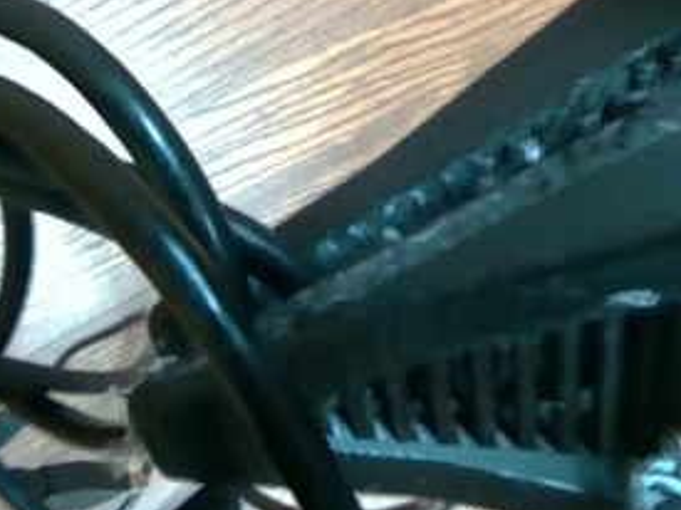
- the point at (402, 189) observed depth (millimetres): 88
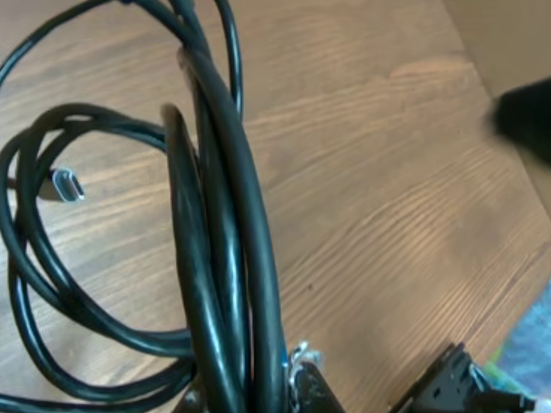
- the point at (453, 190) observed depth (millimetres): 739
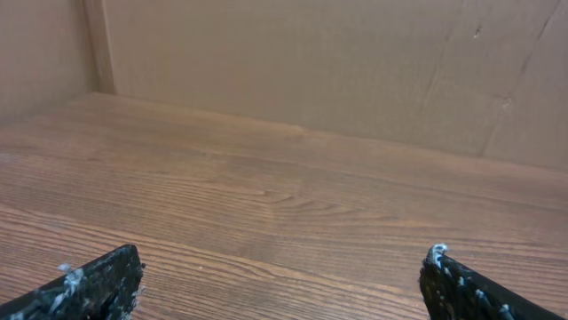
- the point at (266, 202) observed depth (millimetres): 393
